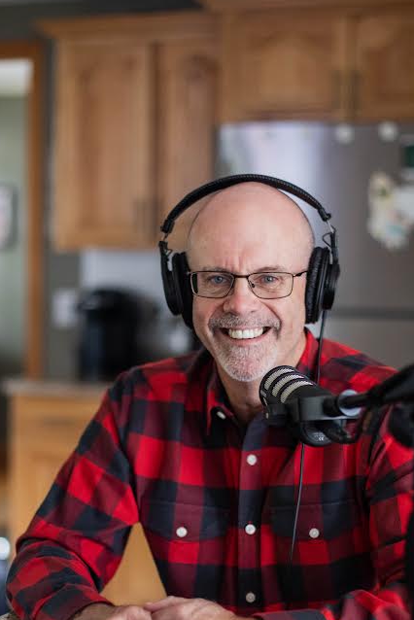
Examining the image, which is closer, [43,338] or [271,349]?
[271,349]

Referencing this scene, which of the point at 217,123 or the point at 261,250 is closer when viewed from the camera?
the point at 261,250

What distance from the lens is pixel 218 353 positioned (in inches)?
64.2

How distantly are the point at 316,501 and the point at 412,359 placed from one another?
2.24 m

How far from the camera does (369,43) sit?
3.96 m

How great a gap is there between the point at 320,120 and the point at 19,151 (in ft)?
14.2

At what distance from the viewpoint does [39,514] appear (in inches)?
63.7

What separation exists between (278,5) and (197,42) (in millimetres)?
433

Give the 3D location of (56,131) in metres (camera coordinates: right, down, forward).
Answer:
(-0.60, -0.71, 4.60)

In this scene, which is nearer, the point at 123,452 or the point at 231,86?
the point at 123,452

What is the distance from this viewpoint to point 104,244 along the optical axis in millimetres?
4525

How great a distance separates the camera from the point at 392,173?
376 cm

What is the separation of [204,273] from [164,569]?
0.43 metres

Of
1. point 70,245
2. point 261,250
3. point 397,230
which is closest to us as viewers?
point 261,250

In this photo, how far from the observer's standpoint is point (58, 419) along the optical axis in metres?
4.30

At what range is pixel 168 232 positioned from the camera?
1647 millimetres

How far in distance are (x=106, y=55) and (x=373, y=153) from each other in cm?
127

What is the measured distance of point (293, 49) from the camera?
4059 millimetres

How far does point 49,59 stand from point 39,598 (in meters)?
3.75

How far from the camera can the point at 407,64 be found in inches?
154

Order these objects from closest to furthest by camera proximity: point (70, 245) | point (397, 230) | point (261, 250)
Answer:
point (261, 250) < point (397, 230) < point (70, 245)

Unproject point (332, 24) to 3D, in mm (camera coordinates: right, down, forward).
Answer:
(432, -978, 4001)

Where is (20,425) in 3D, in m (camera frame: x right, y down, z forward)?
(-0.71, 0.44, 4.35)
